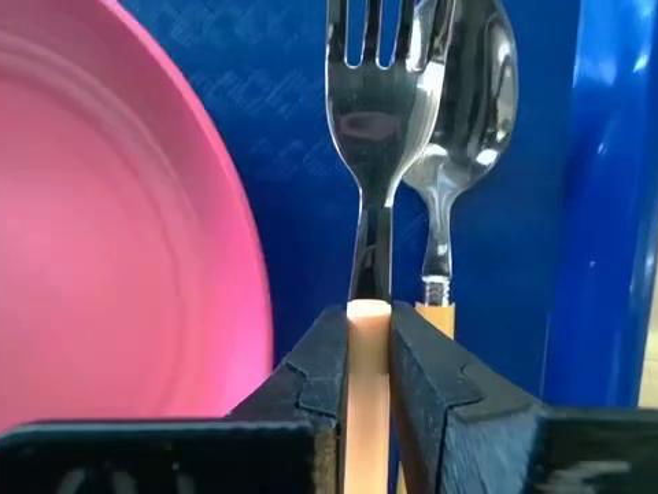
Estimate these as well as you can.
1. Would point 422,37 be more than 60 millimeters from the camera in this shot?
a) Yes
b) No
a
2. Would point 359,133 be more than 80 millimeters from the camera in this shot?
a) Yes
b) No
a
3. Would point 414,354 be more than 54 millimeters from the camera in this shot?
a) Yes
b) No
a
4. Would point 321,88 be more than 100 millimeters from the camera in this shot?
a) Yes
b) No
a
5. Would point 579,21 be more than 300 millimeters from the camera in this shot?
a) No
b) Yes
a
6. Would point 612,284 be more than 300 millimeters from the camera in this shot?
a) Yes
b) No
b
